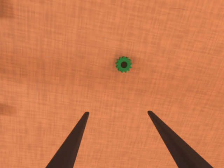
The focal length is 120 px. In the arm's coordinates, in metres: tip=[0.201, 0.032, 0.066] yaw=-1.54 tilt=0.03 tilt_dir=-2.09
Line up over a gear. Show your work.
Gear: pixel (126, 65)
Where the gripper would land: (113, 85)
Gap right in the image ≈ 0.027 m
Gap up in the image ≈ 0.045 m
Image right, in the arm's axes = (cos(yaw), sin(yaw)) = (cos(-1.54), sin(-1.54)) = (0.031, -1.000)
Image up, in the arm's axes = (-sin(yaw), cos(yaw)) = (1.000, 0.031)
Move = gap right * image right + gap up * image up = 0.027 * (0.031, -1.000) + 0.045 * (1.000, 0.031) = (0.046, -0.026) m
Target = tip + move = (0.201, 0.032) + (0.046, -0.026) = (0.247, 0.006) m
Distance to move = sqrt(0.046^2 + (-0.026)^2) = 0.053 m
Lined up already (within 0.02 m)? 0.053 >= 0.02, so no
